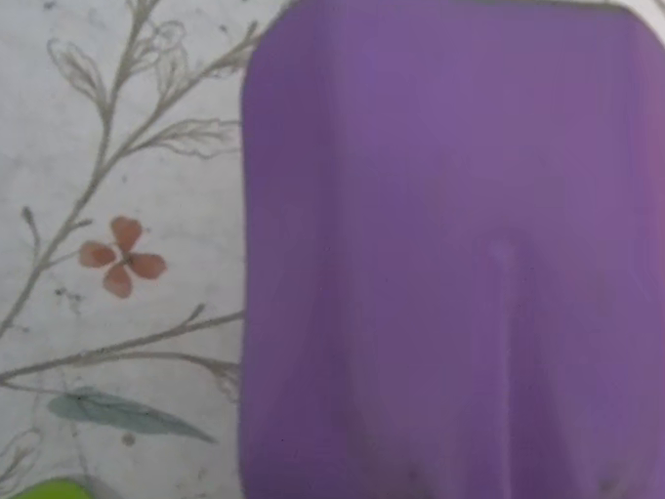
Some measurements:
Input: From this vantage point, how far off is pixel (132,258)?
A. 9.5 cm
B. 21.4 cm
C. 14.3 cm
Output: C.
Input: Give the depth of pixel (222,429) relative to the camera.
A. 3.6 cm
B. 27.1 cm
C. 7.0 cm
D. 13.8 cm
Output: D.
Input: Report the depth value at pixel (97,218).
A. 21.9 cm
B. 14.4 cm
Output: B.
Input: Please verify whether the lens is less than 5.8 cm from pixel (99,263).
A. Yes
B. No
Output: B.
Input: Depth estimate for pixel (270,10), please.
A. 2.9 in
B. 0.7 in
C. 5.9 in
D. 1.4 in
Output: C.
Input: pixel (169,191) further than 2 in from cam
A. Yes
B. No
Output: A.
